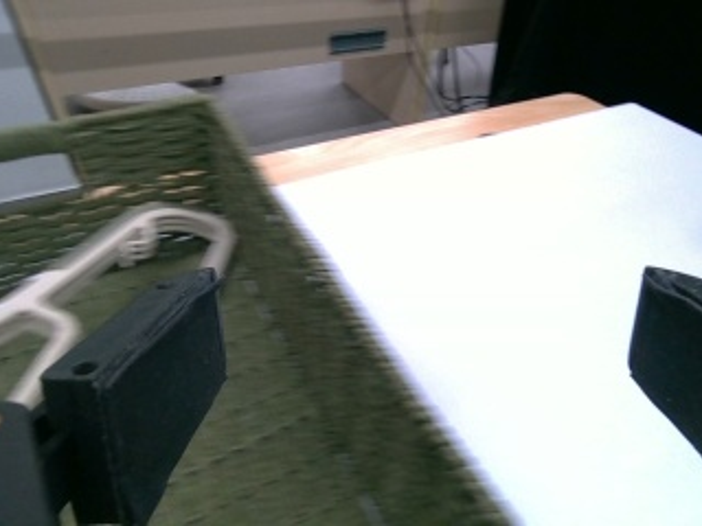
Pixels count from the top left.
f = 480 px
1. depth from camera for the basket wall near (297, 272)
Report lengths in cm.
23.8
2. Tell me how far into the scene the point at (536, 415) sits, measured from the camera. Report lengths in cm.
28.8
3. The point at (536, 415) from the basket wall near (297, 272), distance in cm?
17.5
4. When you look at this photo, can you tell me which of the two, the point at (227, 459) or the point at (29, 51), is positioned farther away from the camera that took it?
point at (29, 51)
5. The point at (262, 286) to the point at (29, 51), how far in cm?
121.5
